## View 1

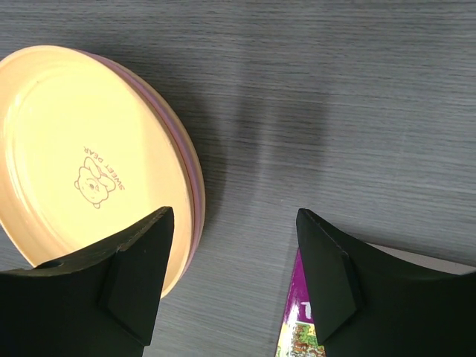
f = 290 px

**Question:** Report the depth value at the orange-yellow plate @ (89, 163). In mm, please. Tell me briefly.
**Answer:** The depth is 231 millimeters.

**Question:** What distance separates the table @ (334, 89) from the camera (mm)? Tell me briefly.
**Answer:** Its depth is about 186 millimeters.

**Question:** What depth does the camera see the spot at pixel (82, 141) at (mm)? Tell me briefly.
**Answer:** It's 226 millimeters away.

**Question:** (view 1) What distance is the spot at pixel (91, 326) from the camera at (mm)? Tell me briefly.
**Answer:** Approximately 69 millimeters.

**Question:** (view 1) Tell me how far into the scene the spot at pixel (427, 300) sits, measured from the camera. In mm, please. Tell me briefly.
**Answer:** 48 millimeters from the camera.

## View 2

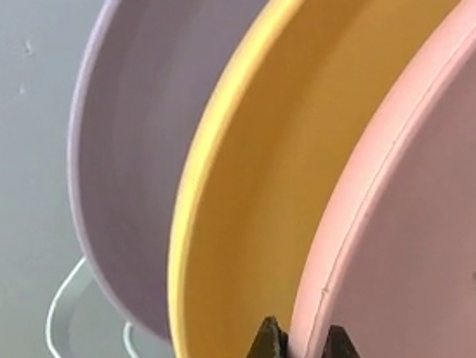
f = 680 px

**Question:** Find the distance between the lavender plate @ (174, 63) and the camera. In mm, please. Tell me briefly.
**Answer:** Roughly 212 millimeters from the viewpoint.

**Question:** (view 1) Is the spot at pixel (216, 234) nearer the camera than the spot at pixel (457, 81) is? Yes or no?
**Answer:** No.

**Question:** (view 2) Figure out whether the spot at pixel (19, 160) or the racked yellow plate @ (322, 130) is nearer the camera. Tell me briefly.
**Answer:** That would be the racked yellow plate @ (322, 130).

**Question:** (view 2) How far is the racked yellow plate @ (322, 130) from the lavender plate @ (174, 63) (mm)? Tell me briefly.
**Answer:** approx 57 millimeters

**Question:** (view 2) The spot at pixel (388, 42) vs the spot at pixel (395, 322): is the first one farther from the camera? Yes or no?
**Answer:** Yes.

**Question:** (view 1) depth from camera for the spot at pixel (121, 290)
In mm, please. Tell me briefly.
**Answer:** The spot at pixel (121, 290) sits about 85 millimeters away.

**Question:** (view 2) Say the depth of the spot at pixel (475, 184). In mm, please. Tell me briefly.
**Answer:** 155 millimeters from the camera.

